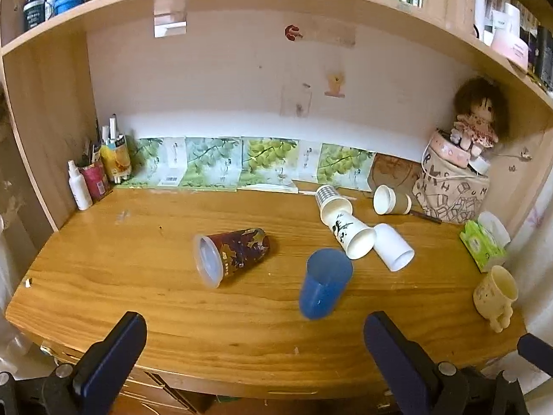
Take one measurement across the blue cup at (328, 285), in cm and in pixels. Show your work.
Physical size: about 5.5 cm
Edges: (304, 279), (344, 289)
Size in the image = sqrt((344 - 304)^2 + (289 - 279)^2) = 41 px
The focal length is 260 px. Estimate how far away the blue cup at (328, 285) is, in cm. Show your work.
Depth = focal length * physical size / size in the image = 260 * 5.5 / 41 = 34.9 cm
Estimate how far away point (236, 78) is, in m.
0.536
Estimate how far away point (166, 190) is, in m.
0.631
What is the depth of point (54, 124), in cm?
42.5
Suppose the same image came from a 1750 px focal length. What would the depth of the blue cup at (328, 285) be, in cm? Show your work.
Depth = focal length * physical size / size in the image = 1750 * 5.5 / 41 = 234.8 cm
